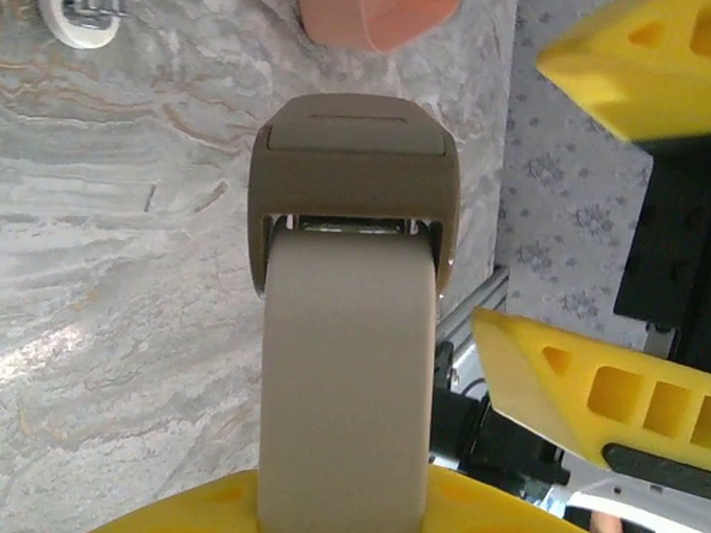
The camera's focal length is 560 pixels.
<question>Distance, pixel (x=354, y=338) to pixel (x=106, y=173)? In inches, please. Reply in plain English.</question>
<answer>The distance is about 7 inches.</answer>
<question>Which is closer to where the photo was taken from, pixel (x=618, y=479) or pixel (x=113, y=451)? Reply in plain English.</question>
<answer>Pixel (x=113, y=451), by the look of it.</answer>
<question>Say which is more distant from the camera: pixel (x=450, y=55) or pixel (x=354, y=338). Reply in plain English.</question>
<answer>It would be pixel (x=450, y=55).</answer>
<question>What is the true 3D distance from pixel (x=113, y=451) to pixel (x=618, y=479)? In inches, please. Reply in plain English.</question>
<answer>Best guess: 14 inches.</answer>
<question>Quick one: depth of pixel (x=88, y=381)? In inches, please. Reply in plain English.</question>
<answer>Its depth is about 9 inches.</answer>
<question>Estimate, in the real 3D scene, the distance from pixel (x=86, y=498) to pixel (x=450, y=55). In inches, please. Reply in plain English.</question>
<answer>The distance is about 17 inches.</answer>
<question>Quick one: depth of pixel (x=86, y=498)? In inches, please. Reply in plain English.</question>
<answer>Roughly 9 inches.</answer>
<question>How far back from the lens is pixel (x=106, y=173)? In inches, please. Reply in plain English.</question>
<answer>Its depth is about 9 inches.</answer>
